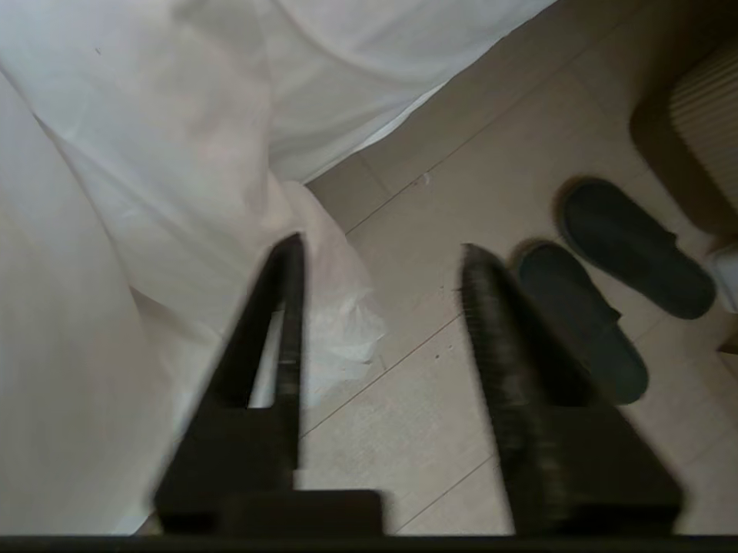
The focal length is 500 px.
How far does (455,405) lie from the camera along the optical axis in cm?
76.5

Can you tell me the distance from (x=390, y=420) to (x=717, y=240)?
22.53 inches

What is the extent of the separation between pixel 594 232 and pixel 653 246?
0.279 feet

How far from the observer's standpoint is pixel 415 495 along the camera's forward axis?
766mm

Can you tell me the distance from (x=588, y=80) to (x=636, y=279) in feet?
1.01

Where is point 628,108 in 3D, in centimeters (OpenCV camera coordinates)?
(39.6, -25.7, 77.1)

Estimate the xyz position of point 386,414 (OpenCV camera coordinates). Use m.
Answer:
(0.026, 0.211, 0.758)

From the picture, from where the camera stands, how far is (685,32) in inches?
30.59

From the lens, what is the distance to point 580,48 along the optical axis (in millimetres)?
750

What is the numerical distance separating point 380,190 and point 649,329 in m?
0.46

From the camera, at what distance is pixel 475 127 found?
0.73 metres

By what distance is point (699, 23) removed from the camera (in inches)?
30.71

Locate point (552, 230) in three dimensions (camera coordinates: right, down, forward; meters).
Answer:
(0.276, -0.069, 0.759)

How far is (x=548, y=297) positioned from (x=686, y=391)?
0.29m

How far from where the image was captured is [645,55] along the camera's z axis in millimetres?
769

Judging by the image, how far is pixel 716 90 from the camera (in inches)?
23.77

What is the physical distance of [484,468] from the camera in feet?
2.54

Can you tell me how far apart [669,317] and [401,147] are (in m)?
0.49
